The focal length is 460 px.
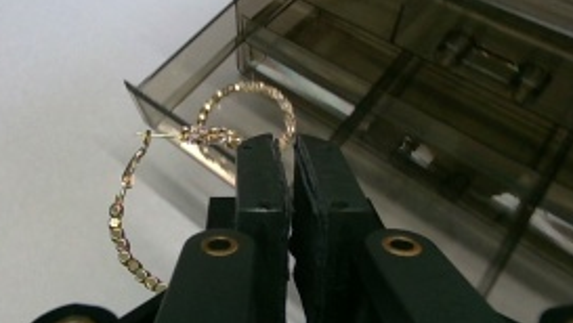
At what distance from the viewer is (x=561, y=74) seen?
14.6 cm

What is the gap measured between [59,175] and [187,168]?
0.066 m

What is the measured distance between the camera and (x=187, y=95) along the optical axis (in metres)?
0.208

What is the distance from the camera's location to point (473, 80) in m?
0.158

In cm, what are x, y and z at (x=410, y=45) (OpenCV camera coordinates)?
(4.6, -4.3, 17.3)

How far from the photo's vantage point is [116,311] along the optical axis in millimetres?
190

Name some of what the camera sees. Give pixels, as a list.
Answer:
- open drawer (162, 105)
- gold hoop (135, 206)

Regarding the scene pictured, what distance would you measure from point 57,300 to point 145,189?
0.207 ft

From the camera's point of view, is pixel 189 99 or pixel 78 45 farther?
pixel 78 45

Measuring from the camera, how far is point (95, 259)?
0.201 metres

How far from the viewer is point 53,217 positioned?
211mm

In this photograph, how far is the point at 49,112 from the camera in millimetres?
244

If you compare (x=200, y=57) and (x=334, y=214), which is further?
(x=200, y=57)

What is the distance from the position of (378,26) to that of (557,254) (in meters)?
0.128

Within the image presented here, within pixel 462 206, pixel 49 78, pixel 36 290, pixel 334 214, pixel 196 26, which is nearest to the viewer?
pixel 334 214

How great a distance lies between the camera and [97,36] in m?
0.278

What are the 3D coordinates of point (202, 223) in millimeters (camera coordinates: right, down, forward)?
(-40, 29, 213)

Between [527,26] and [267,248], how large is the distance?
0.372ft
